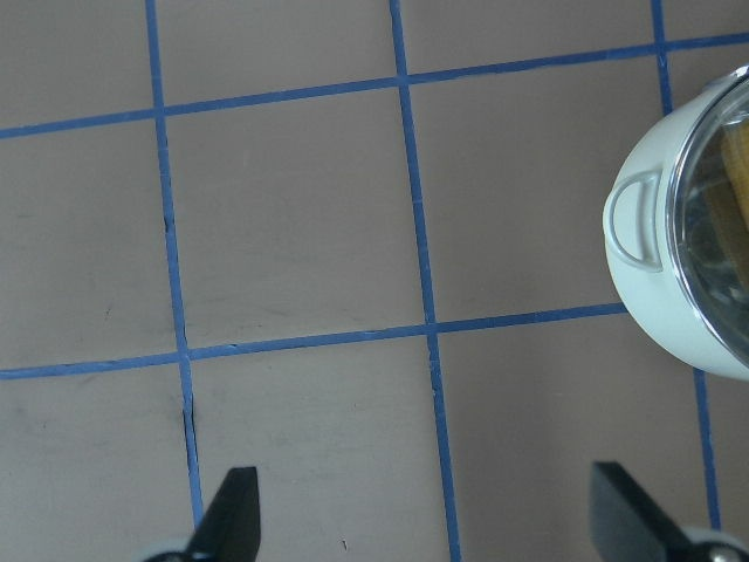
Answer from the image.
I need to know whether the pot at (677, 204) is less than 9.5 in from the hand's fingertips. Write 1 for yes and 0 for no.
0
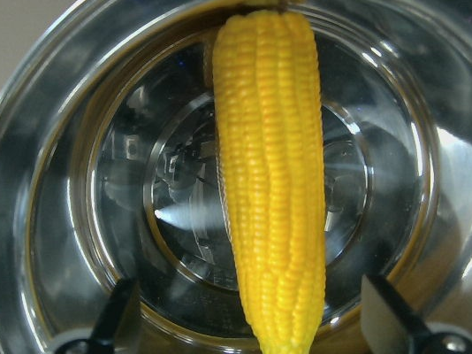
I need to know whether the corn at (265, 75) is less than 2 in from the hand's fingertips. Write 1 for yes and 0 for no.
0
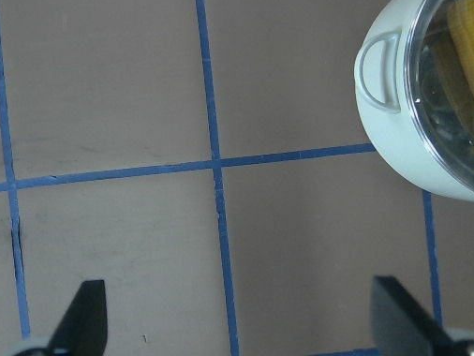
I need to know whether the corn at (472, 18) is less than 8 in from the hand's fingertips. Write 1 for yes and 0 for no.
0
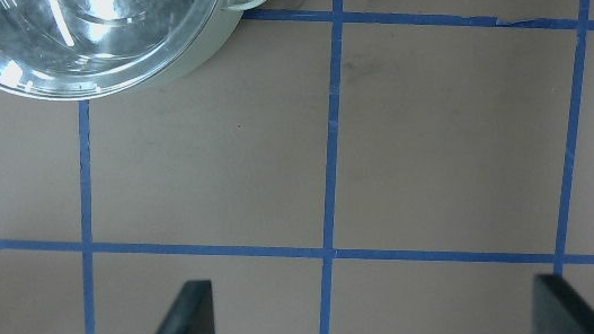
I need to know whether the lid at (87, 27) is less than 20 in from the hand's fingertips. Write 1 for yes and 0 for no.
1
